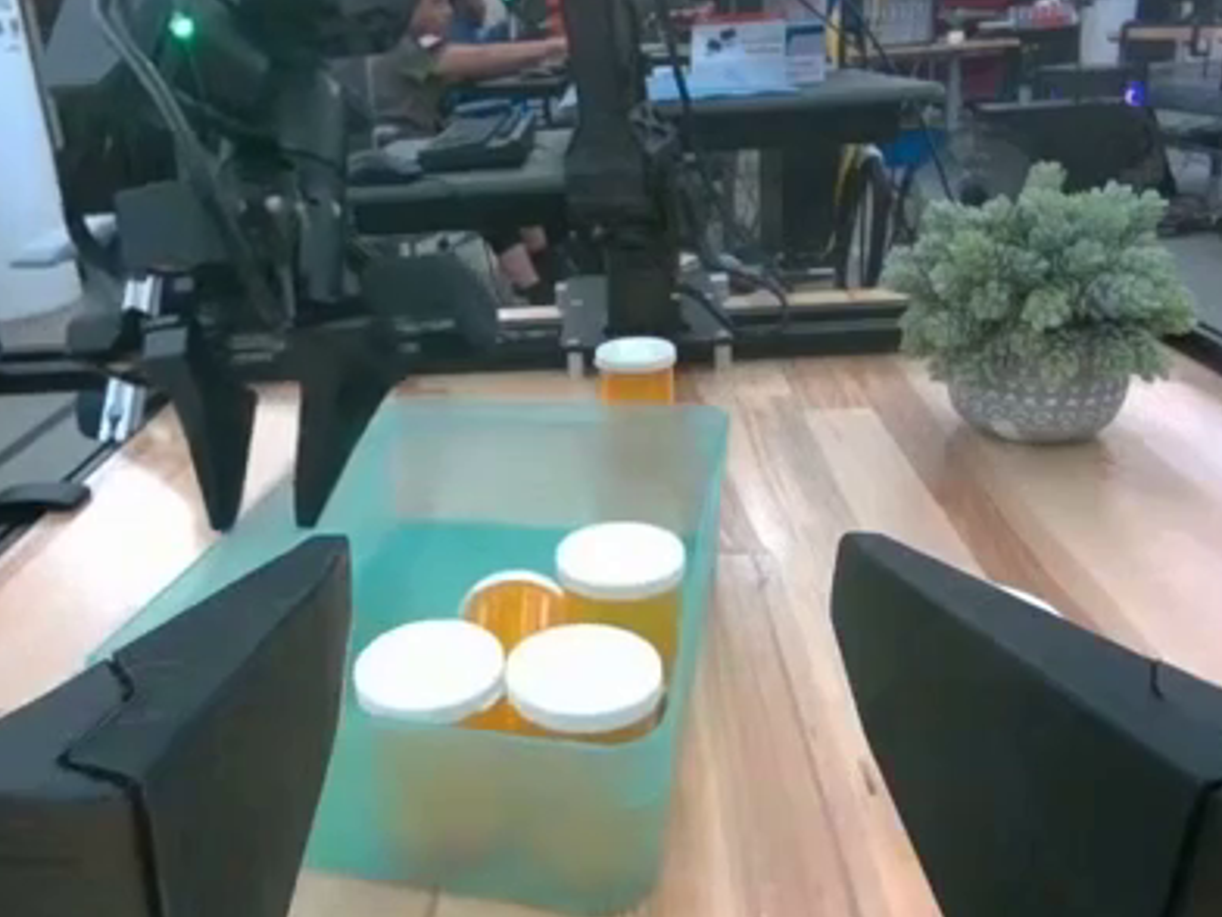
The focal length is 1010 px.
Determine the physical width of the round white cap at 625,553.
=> 4.4 cm wide.
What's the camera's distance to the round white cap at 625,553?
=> It's about 35.1 cm away.
